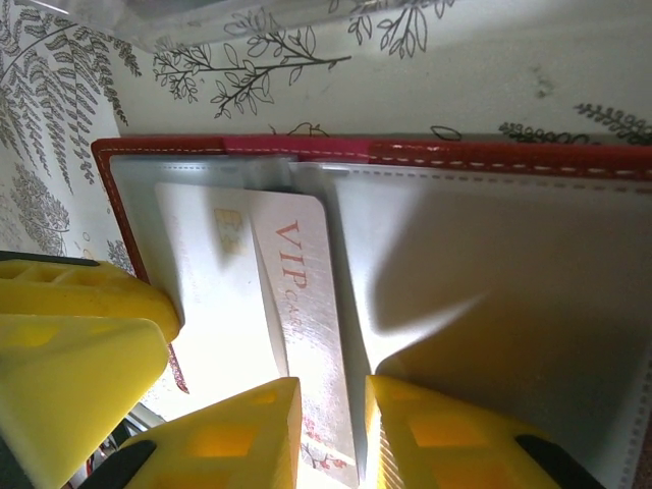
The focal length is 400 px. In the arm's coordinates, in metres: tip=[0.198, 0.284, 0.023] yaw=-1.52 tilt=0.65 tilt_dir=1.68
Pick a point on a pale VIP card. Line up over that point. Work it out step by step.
Pale VIP card: at (295, 286)
Spot straight below the gripper: (346, 382)
Error right in the image ≈ -0.013 m
Error up in the image ≈ 0.024 m
Image right, in the arm's axes = (cos(yaw), sin(yaw)) = (cos(-1.52), sin(-1.52)) = (0.051, -0.999)
Image up, in the arm's axes = (-sin(yaw), cos(yaw)) = (0.999, 0.051)
Move = error right · image right + error up · image up = -0.013 · (0.051, -0.999) + 0.024 · (0.999, 0.051) = (0.023, 0.014) m
Goal = tip + move = (0.198, 0.284) + (0.023, 0.014) = (0.221, 0.298) m
Distance to move = √(0.023² + 0.014²) = 0.027 m
Lined up before the move (within 0.02 m)? 0.027 ≥ 0.02, so no
